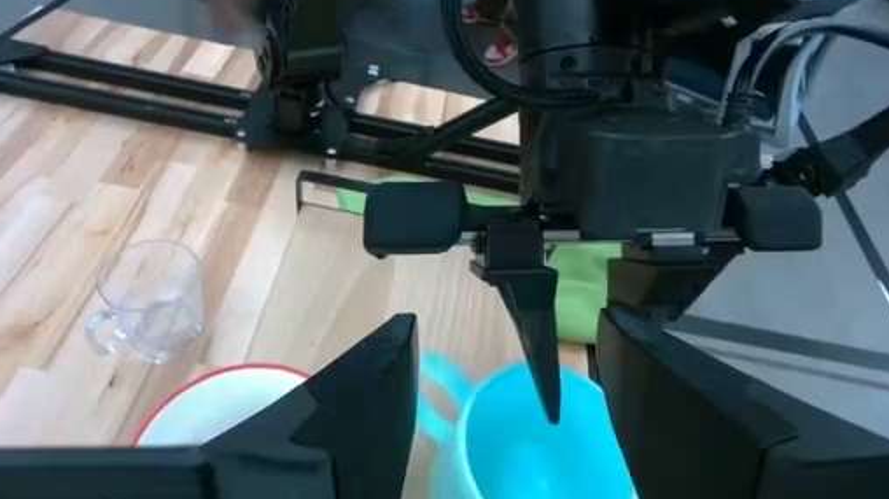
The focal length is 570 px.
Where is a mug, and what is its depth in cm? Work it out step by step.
Pixel: (151, 282)
Edges: (99, 291), (202, 308)
Size in pixels = √((202 - 99)² + (308 - 291)²) = 104 px
Physical size ≈ 9.1 cm
Distance from the camera = focal length · physical size / size in pixels = 570 · 9.1 / 104 = 49.9 cm
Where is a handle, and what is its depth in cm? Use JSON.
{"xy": [441, 372], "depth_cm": 36.9}
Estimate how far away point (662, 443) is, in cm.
7.9
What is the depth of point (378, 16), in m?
2.380
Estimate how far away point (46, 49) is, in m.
0.692
